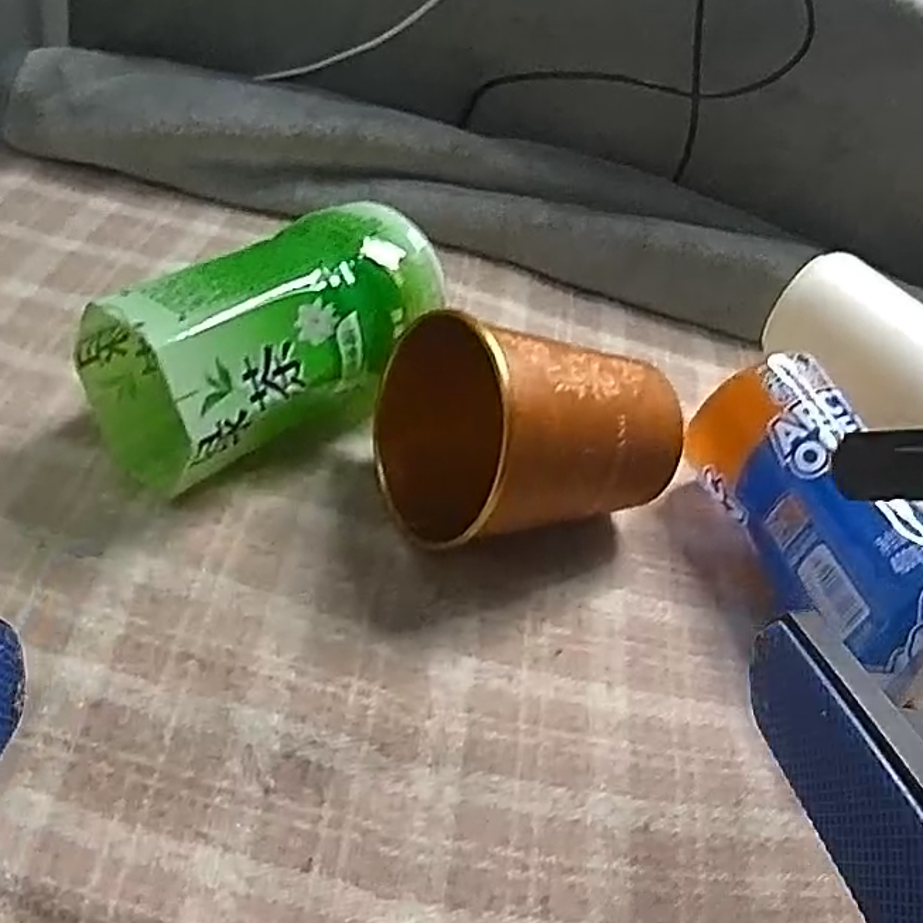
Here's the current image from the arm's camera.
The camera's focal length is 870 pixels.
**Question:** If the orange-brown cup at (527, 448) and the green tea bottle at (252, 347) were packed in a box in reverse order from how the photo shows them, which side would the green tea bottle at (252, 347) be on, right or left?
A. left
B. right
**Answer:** B

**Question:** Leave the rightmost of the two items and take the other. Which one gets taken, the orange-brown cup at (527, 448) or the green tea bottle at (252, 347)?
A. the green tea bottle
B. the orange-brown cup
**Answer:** A

